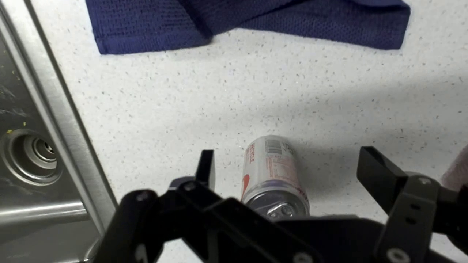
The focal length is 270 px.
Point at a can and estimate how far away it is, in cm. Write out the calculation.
Position in the image: (270, 168)
Edges: (242, 180), (297, 174)
Size in pixels = √((297 - 242)² + (180 - 174)²) = 55 px
Actual size ≈ 5.0 cm
Distance = focal length × actual size / size in pixels = 270 × 5.0 / 55 = 24.5 cm
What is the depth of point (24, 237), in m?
0.48
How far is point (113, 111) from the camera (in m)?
0.30
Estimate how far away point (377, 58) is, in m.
0.26
